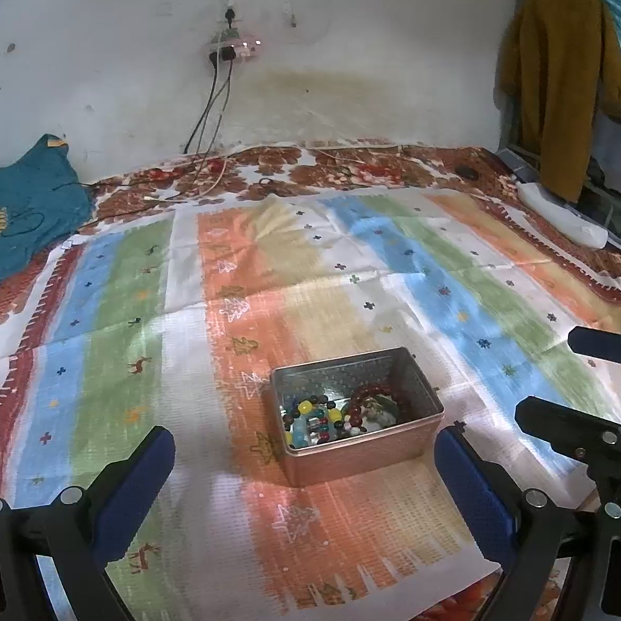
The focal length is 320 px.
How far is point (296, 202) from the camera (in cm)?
76.4
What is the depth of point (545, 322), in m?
0.445
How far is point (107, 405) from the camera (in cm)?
32.1
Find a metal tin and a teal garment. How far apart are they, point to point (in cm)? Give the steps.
Metal tin: pixel (337, 377), depth ≈ 31.8 cm
Teal garment: pixel (55, 192), depth ≈ 67.8 cm
Difference in the image plane ≈ 92.1 cm
Depth difference = 67.8 - 31.8 = 36.0 cm
Straight-line distance = √(difference in the image plane² + depth difference²) = √(92.1² + 36.0²) = 98.9 cm
